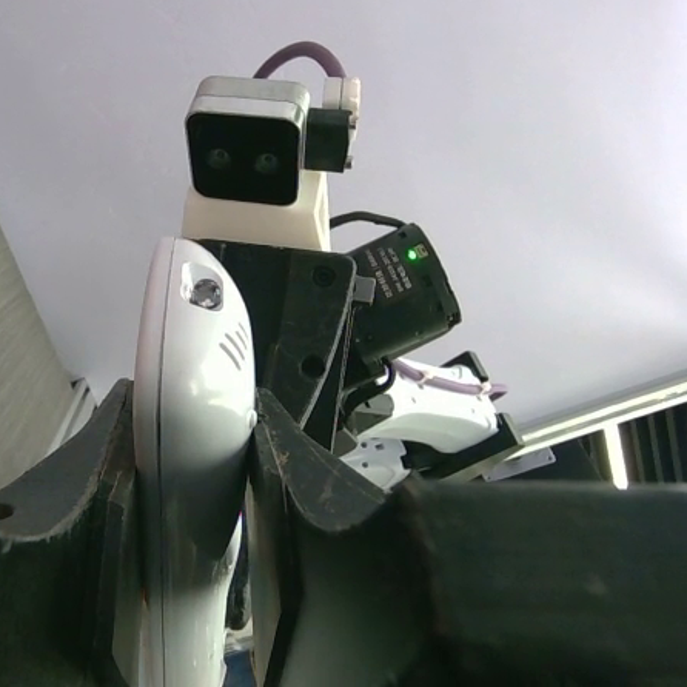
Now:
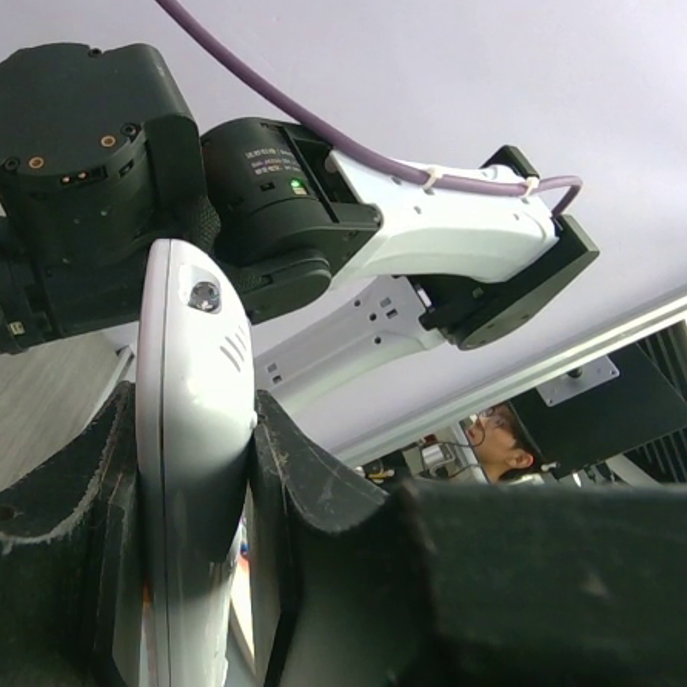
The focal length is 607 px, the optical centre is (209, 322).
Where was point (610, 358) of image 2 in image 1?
[551, 447]
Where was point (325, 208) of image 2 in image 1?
moved
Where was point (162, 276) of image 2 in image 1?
moved
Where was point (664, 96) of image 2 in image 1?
[636, 211]
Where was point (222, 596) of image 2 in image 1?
moved
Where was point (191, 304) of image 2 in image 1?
moved
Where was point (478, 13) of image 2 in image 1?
[481, 103]
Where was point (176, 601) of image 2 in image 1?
moved
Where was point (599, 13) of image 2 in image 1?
[591, 124]
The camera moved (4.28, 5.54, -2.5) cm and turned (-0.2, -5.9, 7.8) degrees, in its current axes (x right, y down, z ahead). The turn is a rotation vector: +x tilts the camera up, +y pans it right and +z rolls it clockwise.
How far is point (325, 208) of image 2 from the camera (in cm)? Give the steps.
Same point in image 1: it moved, so can't triangulate
Depth ≈ 25.7 cm
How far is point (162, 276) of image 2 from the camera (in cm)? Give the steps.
Same point in image 1: it moved, so can't triangulate
Depth ≈ 11.2 cm
